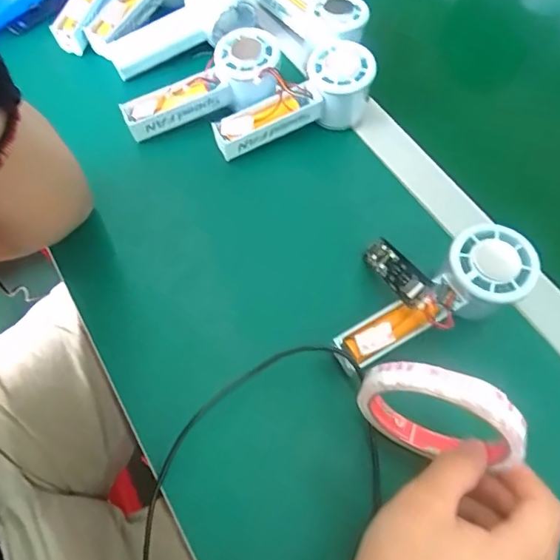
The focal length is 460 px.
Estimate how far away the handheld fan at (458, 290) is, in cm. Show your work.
Endpoints: (333, 342), (538, 254)
True span ~ 15.6 cm
Span in the image = sqrt((538 - 333)**2 + (342 - 254)**2) = 223 px
Depth = focal length * true span / span in the image = 460 * 15.6 / 223 = 32.2 cm
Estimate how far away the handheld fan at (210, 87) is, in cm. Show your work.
Endpoints: (128, 129), (279, 49)
True span ~ 15.7 cm
Span in the image = sqrt((279 - 128)**2 + (129 - 49)**2) = 171 px
Depth = focal length * true span / span in the image = 460 * 15.7 / 171 = 42.2 cm
